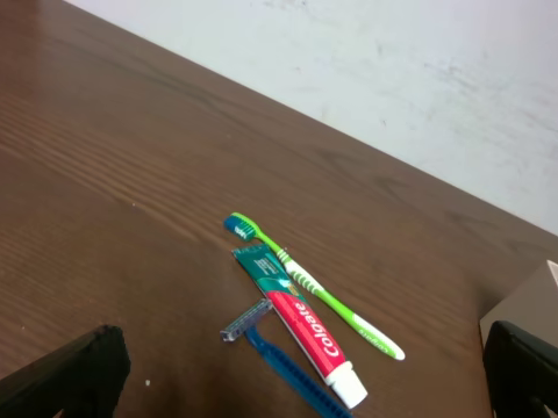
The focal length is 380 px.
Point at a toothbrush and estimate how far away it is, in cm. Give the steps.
Pixel: (238, 224)
Opposite edges: (229, 216), (404, 356)
Size in the image = sqrt((404 - 229)^2 + (356 - 216)^2) = 224 px
Real size: about 18.3 cm
Depth = focal length * real size / size in the image = 380 * 18.3 / 224 = 31.0 cm
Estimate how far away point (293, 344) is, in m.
0.269
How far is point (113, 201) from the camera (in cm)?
31.1
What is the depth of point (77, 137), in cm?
35.5
